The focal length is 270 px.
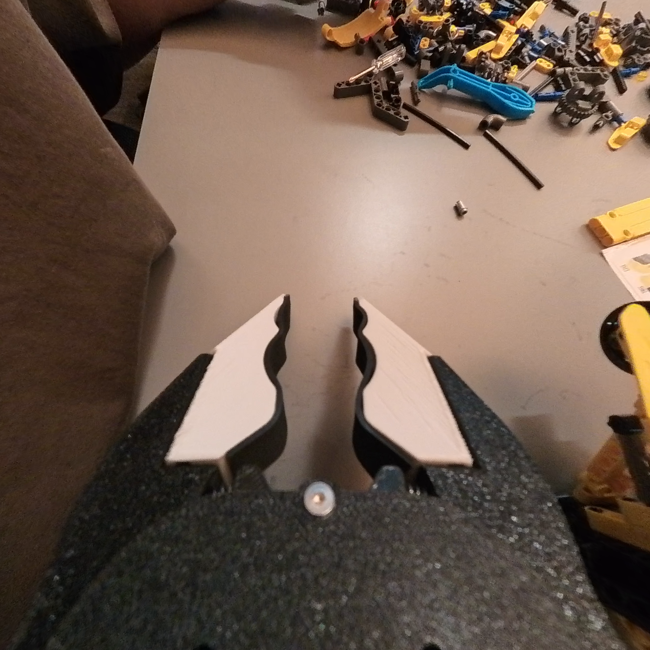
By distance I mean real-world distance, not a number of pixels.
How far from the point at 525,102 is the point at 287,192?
0.699 feet

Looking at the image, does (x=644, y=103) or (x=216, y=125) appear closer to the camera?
(x=216, y=125)

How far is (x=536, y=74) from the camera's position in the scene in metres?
0.251

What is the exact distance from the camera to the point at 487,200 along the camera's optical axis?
20.3 centimetres

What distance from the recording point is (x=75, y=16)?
0.195 metres

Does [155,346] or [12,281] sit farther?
[155,346]

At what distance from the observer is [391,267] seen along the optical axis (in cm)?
18.1

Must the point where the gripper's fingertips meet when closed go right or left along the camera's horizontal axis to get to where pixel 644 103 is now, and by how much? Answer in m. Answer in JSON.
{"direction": "right", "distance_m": 0.289}

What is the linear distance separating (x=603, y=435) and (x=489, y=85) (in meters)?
0.270

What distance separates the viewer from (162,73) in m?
0.222

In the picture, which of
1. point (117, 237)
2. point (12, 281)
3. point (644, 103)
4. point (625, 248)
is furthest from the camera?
point (644, 103)

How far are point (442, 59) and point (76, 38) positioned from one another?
0.291 meters

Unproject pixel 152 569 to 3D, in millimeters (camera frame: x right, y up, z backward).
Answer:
(-27, -39, -43)

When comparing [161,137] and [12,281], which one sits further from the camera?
[161,137]

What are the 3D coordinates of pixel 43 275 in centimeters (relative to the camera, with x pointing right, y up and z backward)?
(-10.7, 1.9, -10.3)

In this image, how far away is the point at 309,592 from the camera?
41mm

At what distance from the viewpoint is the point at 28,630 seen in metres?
0.041

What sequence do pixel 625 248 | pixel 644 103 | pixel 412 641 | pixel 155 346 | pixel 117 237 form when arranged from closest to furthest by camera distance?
pixel 412 641, pixel 117 237, pixel 155 346, pixel 625 248, pixel 644 103

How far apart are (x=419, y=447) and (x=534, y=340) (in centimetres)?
15.2

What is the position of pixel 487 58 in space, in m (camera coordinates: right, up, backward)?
(0.140, 0.231, -0.235)

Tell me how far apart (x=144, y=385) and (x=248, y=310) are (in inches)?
2.71

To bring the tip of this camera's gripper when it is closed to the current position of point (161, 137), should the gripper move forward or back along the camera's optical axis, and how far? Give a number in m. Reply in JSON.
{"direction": "forward", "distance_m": 0.049}

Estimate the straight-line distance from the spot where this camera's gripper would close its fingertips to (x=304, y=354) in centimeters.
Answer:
3.5

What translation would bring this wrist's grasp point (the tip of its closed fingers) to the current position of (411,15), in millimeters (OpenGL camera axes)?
(81, 279, -105)

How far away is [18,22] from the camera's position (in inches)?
3.34

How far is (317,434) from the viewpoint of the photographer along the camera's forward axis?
0.146 meters

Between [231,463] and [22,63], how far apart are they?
0.139m
